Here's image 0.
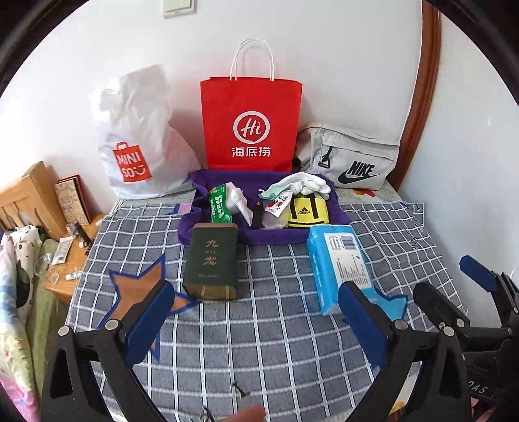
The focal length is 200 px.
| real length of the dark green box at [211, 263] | 131 mm |
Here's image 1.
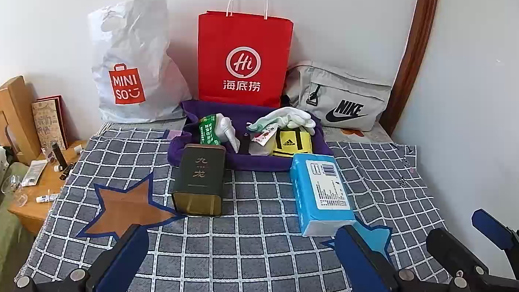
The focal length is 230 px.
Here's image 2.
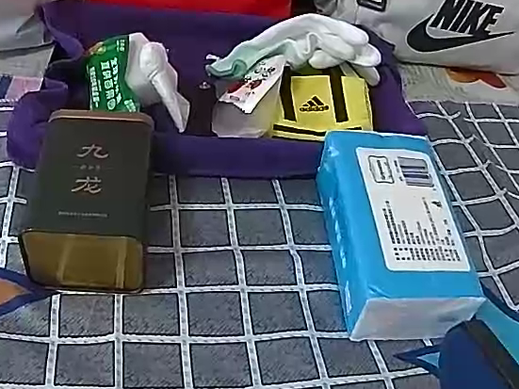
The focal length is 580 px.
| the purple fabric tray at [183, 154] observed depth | 460 mm |
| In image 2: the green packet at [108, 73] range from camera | 517 mm |
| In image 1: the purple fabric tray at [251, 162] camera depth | 456 mm |
